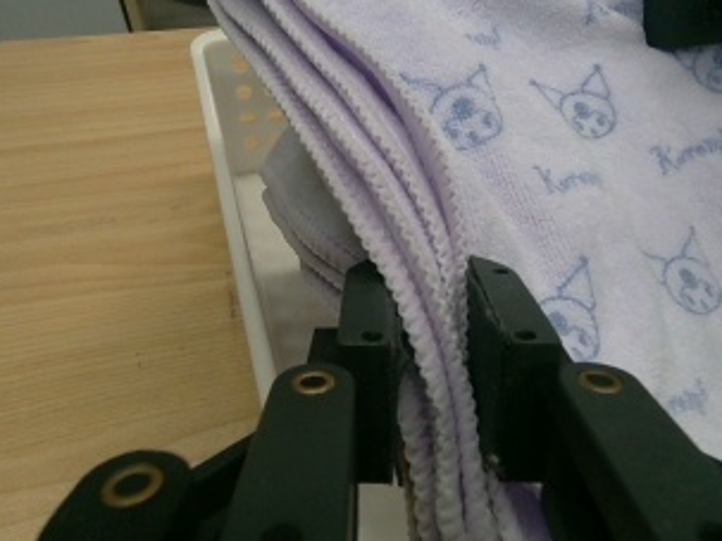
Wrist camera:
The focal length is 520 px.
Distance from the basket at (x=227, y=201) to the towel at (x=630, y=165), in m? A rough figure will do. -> 0.13
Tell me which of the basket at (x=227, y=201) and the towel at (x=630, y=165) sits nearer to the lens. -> towel
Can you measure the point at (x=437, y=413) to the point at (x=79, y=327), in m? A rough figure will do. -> 0.21
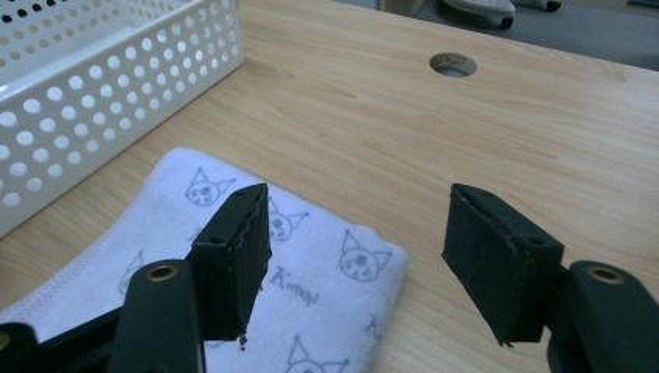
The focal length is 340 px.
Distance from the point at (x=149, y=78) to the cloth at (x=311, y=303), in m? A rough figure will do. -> 0.22
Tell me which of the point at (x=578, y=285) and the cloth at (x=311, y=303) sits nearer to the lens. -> point at (x=578, y=285)
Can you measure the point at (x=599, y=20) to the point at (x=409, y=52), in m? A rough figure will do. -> 1.84
